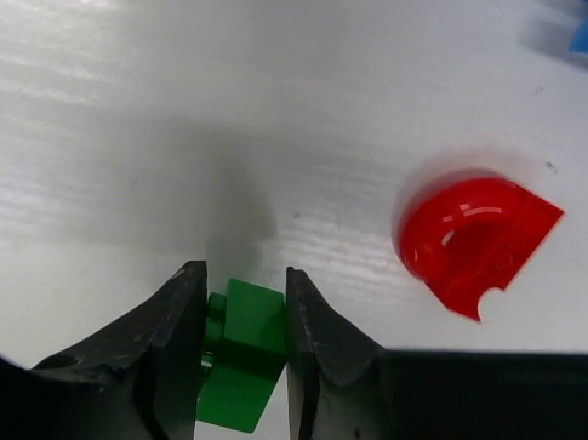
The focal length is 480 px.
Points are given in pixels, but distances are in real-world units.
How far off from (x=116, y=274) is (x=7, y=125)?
5.7cm

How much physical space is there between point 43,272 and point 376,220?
0.114 meters

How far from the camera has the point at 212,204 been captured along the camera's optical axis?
15.4cm

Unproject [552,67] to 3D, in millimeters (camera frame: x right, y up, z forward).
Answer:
(85, 50, 161)

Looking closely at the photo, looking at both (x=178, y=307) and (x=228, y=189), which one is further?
(x=228, y=189)

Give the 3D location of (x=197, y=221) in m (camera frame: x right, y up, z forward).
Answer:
(-0.032, 0.000, 0.155)

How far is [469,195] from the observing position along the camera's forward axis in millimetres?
159

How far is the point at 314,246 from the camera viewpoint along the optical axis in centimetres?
17.0

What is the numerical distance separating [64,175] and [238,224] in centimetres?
5.6

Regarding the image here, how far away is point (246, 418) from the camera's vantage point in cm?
13.4

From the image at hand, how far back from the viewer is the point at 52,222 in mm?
145

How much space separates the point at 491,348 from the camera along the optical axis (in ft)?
0.693

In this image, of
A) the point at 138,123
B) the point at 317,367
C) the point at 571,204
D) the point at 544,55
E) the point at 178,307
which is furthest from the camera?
the point at 571,204

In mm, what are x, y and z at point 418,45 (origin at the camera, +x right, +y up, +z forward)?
(38, 53, 148)

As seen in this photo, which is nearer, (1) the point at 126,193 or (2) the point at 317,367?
(2) the point at 317,367

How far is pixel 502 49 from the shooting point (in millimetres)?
155

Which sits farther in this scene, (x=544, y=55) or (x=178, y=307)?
(x=544, y=55)

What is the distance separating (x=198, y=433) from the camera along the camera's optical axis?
0.195 meters

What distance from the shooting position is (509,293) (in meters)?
0.200

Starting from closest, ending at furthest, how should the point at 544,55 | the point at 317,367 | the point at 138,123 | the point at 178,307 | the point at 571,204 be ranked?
the point at 317,367
the point at 178,307
the point at 138,123
the point at 544,55
the point at 571,204

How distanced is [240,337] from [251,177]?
0.053 meters
